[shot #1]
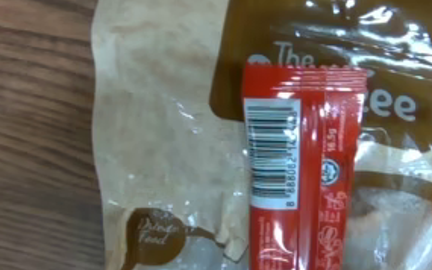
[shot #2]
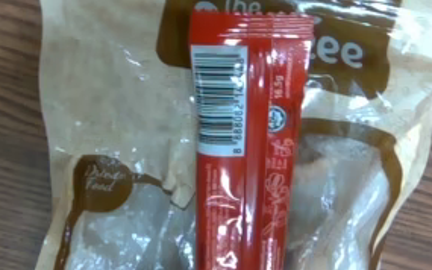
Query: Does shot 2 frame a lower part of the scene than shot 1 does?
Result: yes
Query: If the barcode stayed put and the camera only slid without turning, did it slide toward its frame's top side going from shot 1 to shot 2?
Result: no
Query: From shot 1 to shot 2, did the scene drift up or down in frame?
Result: up
